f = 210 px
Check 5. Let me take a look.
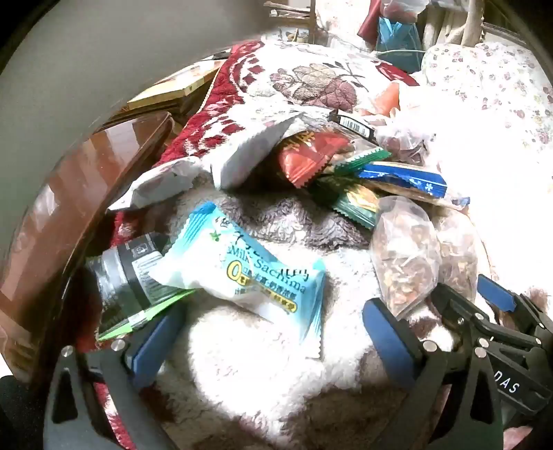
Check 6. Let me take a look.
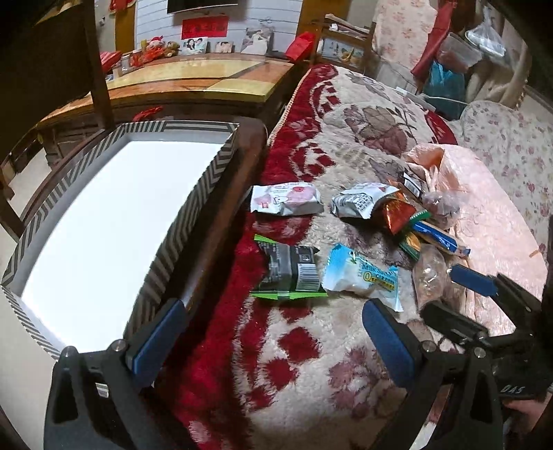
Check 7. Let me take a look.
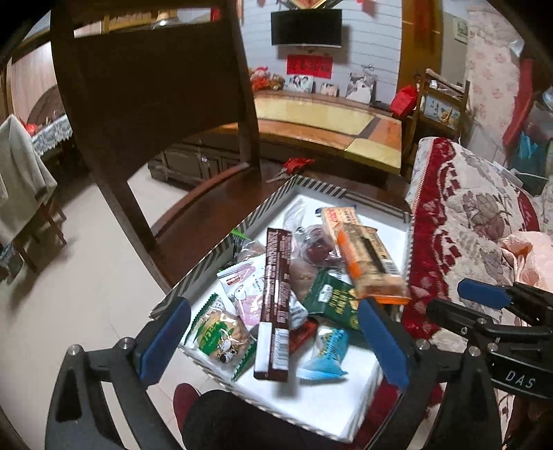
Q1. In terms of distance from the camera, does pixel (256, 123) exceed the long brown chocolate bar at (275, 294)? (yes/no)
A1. Yes.

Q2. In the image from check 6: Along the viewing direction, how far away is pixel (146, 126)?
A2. Approximately 26.8 cm.

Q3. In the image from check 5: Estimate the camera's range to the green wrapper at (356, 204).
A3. Approximately 12.5 cm.

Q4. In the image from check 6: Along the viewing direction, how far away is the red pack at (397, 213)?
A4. Approximately 19.5 cm.

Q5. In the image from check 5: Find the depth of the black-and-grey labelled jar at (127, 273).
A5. Approximately 8.0 cm.

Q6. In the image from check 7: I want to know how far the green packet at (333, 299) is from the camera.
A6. Approximately 19.4 cm.

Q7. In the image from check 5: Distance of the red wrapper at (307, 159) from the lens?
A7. Approximately 10.9 cm.

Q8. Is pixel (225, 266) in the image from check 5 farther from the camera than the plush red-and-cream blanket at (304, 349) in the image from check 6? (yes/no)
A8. No.

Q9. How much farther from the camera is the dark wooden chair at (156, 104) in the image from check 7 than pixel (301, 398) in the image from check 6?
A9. 10.7 cm.

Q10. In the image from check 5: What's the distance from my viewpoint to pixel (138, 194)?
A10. Approximately 13.1 cm.

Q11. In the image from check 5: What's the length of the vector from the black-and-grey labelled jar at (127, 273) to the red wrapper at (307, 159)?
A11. Approximately 10.8 cm.

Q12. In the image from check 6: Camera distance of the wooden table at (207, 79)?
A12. Approximately 50.5 cm.

